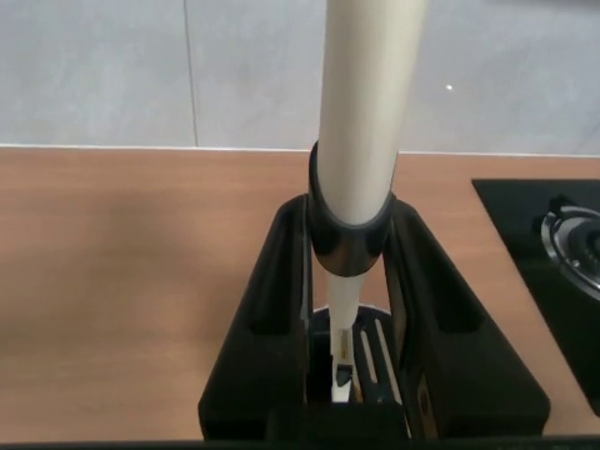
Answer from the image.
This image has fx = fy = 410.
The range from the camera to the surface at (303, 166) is 67.1cm.
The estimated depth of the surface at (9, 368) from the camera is 42.5cm.
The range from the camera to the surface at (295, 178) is 65.5cm.
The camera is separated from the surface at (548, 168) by 79.8cm.
